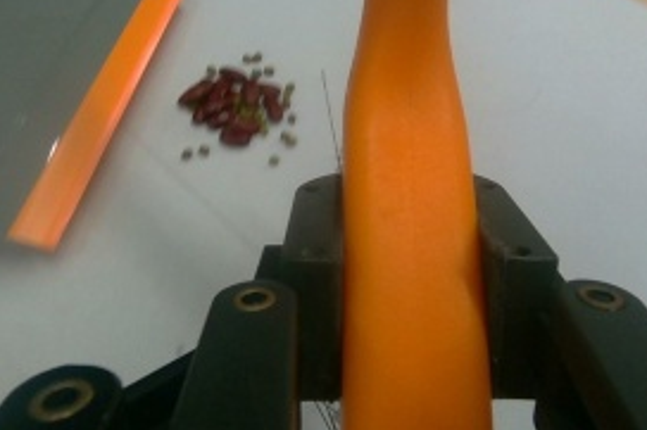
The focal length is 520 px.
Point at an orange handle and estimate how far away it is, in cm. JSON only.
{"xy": [417, 424], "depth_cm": 7.1}
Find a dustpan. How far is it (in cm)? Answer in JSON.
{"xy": [8, 15], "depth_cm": 29.0}
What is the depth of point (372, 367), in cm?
7.6
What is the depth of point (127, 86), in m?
0.252
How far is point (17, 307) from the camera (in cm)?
19.6
